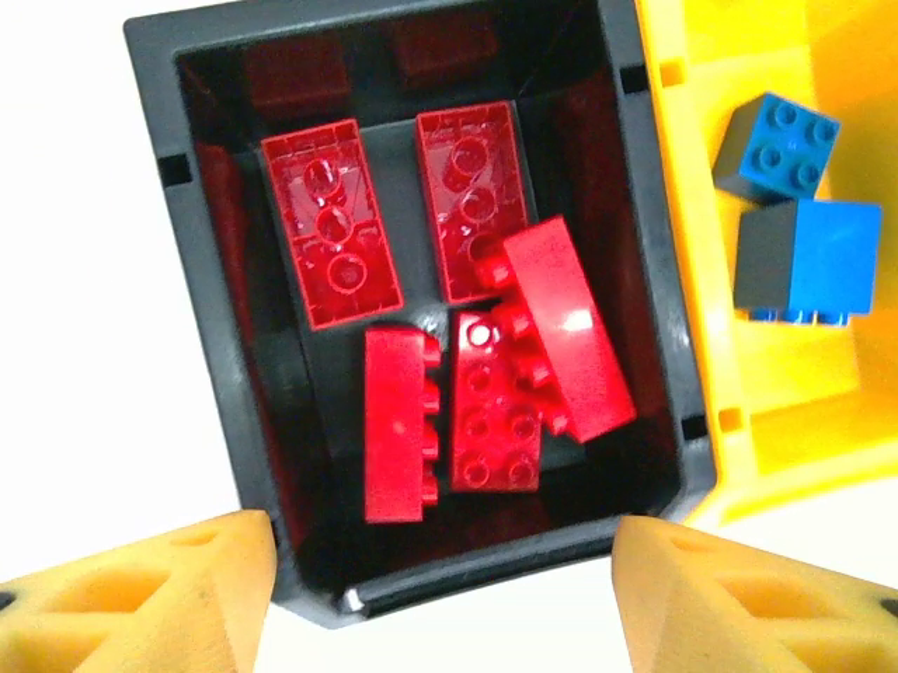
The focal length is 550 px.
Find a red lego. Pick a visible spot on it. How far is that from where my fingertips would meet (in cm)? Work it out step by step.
Where the fingertips would meet: at (444, 542), depth ≈ 9.4 cm
Red lego: at (319, 174), depth ≈ 18.1 cm
Forward = object depth - fingertip depth = 18.1 - 9.4 = 8.7 cm
Right of the fingertips ≈ -4.0 cm
Down from the fingertips ≈ -8.9 cm
Total distance = √(forward² + right² + down²) = √(8.7² + (-4.0)² + (-8.9)²) = 13.1 cm
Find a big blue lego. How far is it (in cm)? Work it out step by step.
Position in the image: (778, 140)
Edges: (725, 133), (822, 171)
Size in the image = √((822 - 725)² + (171 - 133)²) = 104 px
True size ≈ 3.6 cm
Distance = focal length × true size / size in the image = 550 × 3.6 / 104 = 19.0 cm
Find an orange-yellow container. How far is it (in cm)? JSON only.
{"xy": [803, 398], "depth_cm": 22.7}
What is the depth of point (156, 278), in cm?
20.2
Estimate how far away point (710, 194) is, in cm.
13.7
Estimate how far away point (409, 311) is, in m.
0.21
